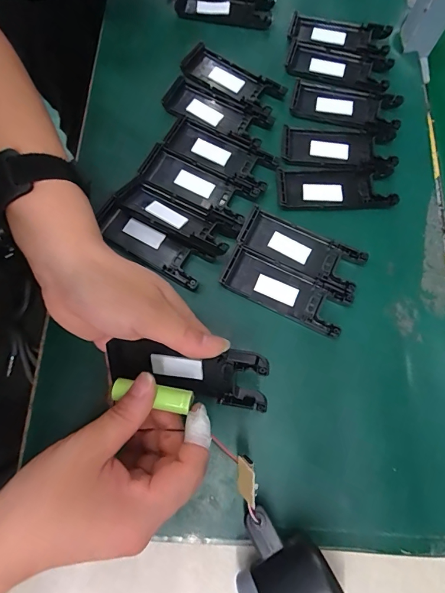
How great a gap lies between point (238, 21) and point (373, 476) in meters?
0.452

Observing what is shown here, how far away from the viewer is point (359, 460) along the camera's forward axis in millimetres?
286

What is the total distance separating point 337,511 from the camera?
27.7 cm

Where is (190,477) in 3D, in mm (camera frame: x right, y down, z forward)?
(-16, 91, 196)

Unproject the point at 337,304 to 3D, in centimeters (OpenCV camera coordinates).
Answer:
(9.4, 0.6, 31.0)

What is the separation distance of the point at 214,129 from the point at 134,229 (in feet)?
0.411

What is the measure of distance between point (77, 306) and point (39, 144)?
11.5cm

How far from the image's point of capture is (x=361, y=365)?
299 millimetres

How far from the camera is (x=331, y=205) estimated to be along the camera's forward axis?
0.335m

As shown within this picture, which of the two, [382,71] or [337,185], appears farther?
[382,71]

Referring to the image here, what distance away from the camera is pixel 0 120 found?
22.7 centimetres

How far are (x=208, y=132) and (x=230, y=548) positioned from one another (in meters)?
0.340

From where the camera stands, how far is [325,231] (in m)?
0.324

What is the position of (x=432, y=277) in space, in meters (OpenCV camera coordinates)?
(0.183, -0.018, 0.330)

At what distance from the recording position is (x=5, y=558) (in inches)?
6.97

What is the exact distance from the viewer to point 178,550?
268 millimetres

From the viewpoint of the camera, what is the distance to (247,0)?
1.290 feet

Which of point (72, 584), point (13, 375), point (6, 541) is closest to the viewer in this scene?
point (6, 541)

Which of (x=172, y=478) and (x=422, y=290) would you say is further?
(x=422, y=290)

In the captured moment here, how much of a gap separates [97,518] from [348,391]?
0.197 metres

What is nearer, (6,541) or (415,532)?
(6,541)

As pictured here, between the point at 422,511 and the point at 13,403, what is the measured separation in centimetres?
32.7

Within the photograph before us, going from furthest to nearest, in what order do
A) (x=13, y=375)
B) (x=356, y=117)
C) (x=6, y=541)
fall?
(x=356, y=117) → (x=13, y=375) → (x=6, y=541)
